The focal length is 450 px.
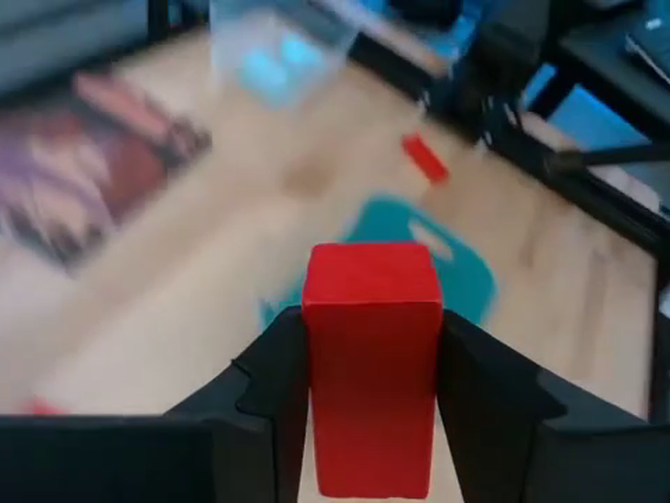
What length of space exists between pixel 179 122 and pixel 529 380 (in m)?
0.552

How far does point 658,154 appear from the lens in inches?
22.90

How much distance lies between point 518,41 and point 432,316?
0.638 metres

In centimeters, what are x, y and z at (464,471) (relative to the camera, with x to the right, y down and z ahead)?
(2.4, 4.1, 8.3)

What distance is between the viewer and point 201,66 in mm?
631

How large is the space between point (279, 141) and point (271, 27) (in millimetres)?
234

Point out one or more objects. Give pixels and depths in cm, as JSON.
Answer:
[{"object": "red block", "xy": [371, 366], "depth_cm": 9.7}]

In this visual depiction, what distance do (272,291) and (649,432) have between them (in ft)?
1.369

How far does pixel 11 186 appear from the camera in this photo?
406 mm

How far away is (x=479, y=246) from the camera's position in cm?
59.1

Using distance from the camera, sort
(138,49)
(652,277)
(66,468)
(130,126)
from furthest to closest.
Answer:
1. (652,277)
2. (138,49)
3. (130,126)
4. (66,468)

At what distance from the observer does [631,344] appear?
575 millimetres

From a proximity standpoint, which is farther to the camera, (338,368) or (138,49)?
(138,49)

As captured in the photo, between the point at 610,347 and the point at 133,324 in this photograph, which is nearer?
the point at 133,324

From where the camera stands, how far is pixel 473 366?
78mm

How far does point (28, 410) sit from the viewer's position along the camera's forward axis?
1.031 feet

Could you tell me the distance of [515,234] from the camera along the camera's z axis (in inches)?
24.92

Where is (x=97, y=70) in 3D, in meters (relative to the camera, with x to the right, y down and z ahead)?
(-0.293, -0.222, 0.547)
